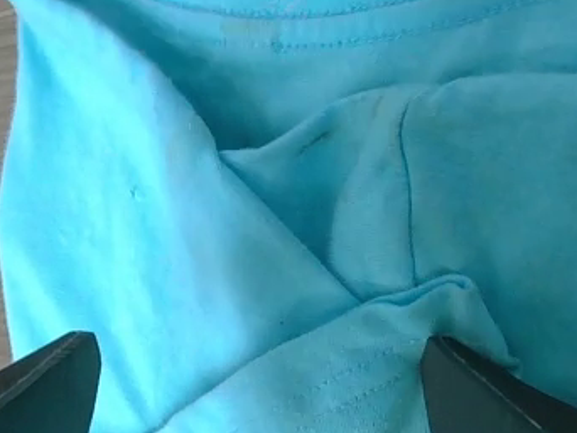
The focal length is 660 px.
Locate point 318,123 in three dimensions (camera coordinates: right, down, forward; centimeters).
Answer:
(0.7, -2.1, 15.2)

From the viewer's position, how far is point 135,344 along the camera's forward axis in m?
0.187

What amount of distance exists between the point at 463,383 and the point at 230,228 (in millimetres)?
69

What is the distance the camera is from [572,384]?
126 millimetres

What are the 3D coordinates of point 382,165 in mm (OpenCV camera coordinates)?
(20, -11, 143)

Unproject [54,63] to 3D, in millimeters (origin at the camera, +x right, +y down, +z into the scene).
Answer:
(-69, -45, 195)

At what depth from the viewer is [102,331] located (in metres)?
0.194

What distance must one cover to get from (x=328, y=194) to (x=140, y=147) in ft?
0.183

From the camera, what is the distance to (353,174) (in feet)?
0.485

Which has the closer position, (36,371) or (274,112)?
(36,371)

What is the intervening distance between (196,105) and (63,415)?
0.088m

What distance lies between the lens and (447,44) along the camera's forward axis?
138 mm

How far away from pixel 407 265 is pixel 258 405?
50 millimetres

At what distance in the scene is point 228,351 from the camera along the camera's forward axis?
165 mm

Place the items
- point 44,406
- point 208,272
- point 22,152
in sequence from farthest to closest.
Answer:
point 22,152 → point 208,272 → point 44,406

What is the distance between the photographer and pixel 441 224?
0.137 m

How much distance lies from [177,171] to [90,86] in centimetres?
4.2

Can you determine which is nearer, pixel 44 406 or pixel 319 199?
pixel 44 406

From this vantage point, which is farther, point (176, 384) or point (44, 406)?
point (176, 384)

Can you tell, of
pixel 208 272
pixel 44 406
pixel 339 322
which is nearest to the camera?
pixel 44 406

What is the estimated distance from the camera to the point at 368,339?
143mm

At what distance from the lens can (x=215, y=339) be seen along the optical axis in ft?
0.549
